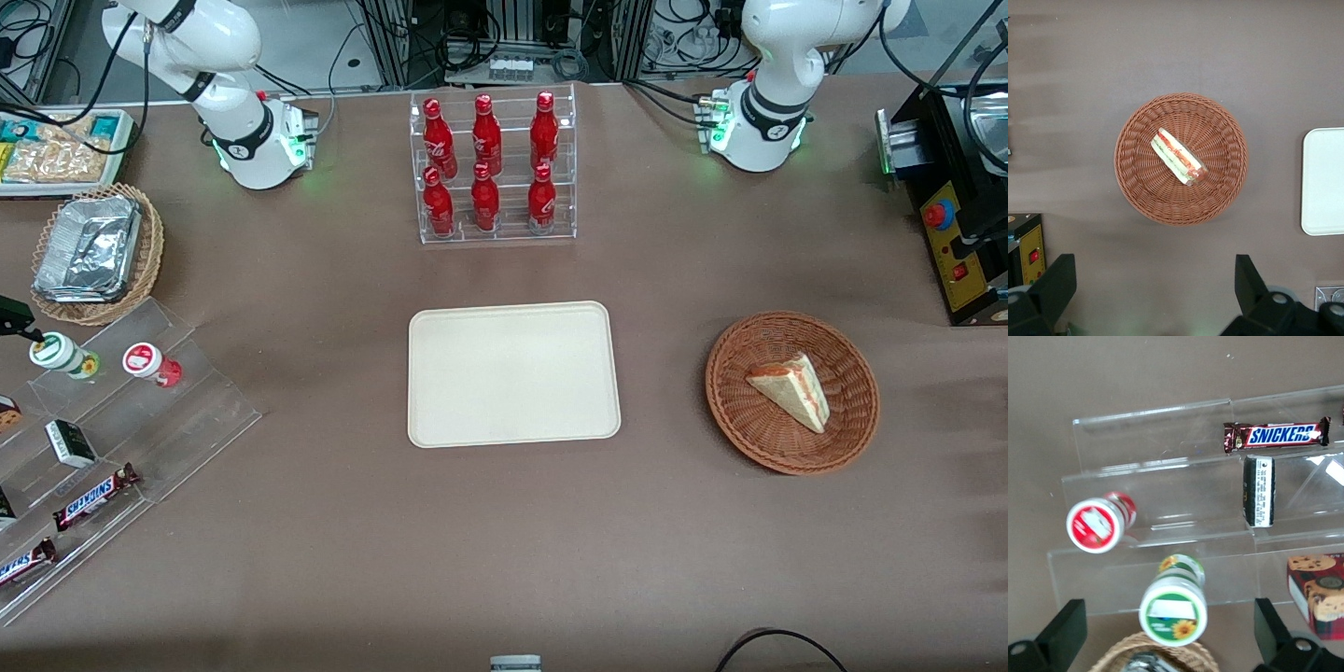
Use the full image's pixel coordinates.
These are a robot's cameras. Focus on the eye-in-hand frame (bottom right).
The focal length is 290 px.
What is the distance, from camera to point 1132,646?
0.436 m

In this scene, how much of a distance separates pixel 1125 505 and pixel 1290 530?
0.232 m

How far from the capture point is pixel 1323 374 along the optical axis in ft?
1.325

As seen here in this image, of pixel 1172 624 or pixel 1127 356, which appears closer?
pixel 1172 624

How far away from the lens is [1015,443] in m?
0.464

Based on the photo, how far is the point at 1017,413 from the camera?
17.98 inches

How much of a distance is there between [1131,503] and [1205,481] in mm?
136

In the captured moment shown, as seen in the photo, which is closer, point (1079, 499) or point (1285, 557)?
point (1285, 557)

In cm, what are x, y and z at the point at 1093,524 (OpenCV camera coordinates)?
(-8.3, 2.0, 29.2)

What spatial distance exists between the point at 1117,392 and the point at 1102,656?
44.5 cm

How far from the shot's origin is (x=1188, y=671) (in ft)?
1.553

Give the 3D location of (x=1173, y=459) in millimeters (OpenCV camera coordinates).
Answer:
(-3, -69, 443)

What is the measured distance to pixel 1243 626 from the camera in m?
0.477

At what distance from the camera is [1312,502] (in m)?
0.429

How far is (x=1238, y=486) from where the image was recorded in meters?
0.440

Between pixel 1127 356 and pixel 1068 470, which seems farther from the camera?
pixel 1068 470

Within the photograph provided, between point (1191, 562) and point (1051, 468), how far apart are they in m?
0.297
